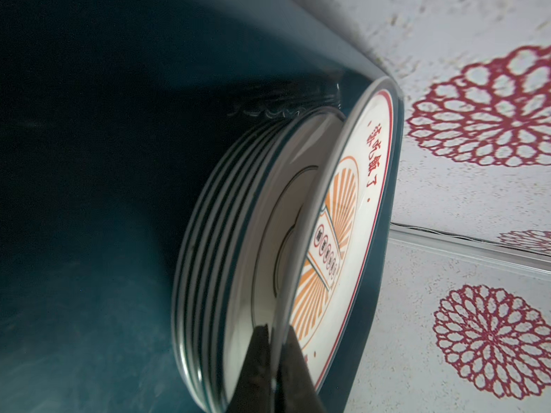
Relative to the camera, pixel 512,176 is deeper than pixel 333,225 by 15 centimeters.
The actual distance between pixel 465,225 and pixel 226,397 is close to 59 centimeters.
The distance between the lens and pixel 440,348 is 56 centimeters.
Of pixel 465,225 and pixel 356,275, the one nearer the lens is pixel 356,275.
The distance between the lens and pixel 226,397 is 9 centimeters.
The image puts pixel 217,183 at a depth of 10 centimeters.
